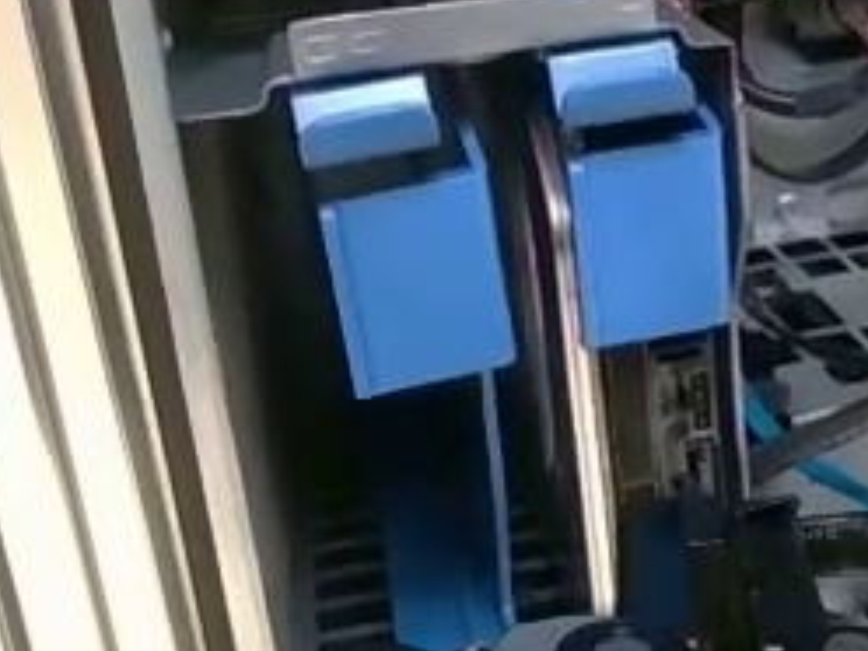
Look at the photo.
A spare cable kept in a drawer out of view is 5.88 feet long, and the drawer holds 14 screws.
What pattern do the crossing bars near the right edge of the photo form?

Grid

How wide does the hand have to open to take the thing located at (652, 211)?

about 0.021 m

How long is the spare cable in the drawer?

The spare cable is 5.88 feet long.

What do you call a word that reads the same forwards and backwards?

A palindrome

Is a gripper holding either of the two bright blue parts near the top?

No, no gripper can be seen holding either of them.

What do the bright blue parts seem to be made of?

They seem to be made of plastic.

